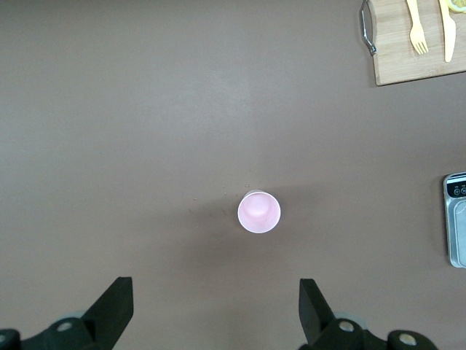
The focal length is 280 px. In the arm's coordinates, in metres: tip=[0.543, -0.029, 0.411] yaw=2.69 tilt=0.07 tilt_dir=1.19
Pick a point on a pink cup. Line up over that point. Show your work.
Pink cup: at (259, 211)
Where the gripper would land: (229, 176)
Error right in the picture ≈ 0.060 m
Error up in the picture ≈ -0.074 m
Picture right, in the arm's axes = (cos(yaw), sin(yaw)) = (cos(2.69), sin(2.69)) = (-0.900, 0.436)
Picture up, in the arm's axes = (-sin(yaw), cos(yaw)) = (-0.436, -0.900)
Move = error right * picture right + error up * picture up = 0.060 * (-0.900, 0.436) + (-0.074) * (-0.436, -0.900) = (-0.022, 0.093) m
New position = tip + move = (0.543, -0.029) + (-0.022, 0.093) = (0.521, 0.064) m
Distance to move = sqrt((-0.022)^2 + 0.093^2) = 0.096 m
Lined up already (within 0.02 m)? 0.096 >= 0.02, so no
